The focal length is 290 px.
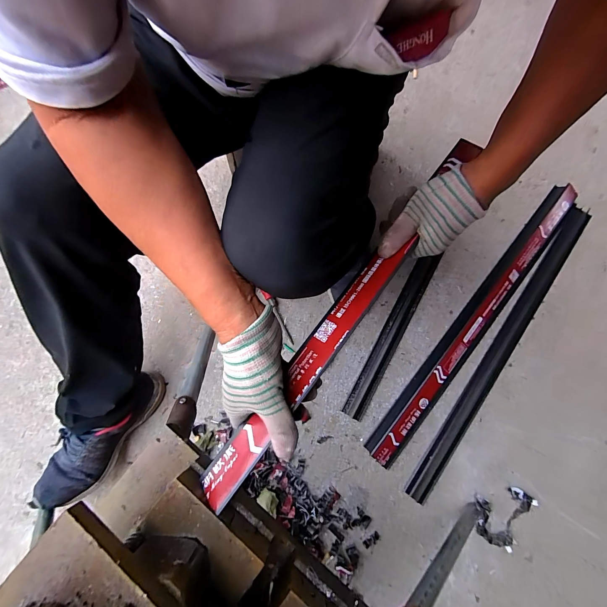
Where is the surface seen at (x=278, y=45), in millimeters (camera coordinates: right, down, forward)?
(-21, -213, 243)

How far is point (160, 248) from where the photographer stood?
25.9cm

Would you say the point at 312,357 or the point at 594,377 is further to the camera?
the point at 594,377

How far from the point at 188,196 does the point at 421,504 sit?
696mm

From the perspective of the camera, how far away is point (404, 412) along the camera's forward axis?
2.036ft

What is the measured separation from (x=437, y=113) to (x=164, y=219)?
2.853 feet

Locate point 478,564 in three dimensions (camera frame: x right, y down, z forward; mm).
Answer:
(343, 513, 577)

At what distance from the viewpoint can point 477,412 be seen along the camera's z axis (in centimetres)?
64.0

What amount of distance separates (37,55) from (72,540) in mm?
324

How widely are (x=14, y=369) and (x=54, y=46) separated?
772 mm

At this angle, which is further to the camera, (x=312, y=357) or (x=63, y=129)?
(x=312, y=357)

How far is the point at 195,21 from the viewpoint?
0.706 feet

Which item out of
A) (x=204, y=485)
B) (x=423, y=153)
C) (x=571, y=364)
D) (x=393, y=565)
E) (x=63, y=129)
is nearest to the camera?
(x=63, y=129)

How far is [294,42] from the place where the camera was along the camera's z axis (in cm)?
23.8

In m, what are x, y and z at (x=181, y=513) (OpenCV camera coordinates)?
(-0.112, 0.192, 0.269)

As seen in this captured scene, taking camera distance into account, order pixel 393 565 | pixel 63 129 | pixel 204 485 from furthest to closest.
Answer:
pixel 393 565 → pixel 204 485 → pixel 63 129

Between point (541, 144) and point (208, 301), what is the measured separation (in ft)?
1.22

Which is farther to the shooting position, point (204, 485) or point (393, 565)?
point (393, 565)

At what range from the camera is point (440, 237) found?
0.34 m

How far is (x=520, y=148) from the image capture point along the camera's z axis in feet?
0.96

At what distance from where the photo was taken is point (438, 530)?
1.937 feet

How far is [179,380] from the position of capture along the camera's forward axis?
65.9 centimetres

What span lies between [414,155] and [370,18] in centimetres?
65.9
